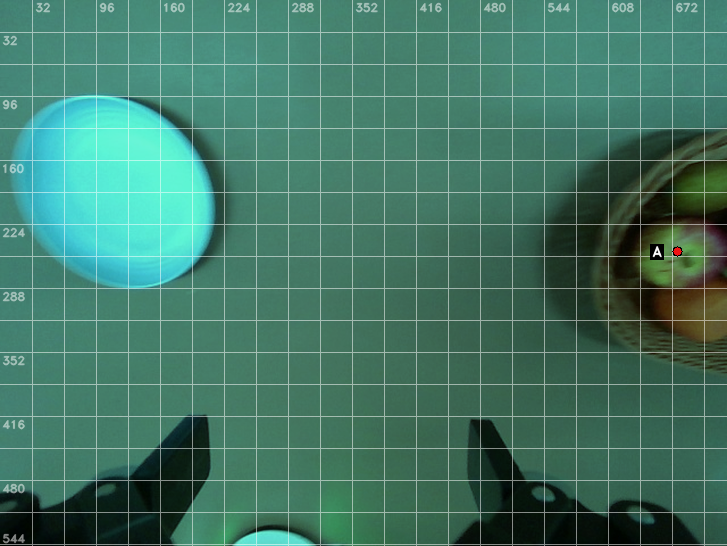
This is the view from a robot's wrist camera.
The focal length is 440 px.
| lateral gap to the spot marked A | Right 297 mm. |
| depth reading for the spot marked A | 403 mm. |
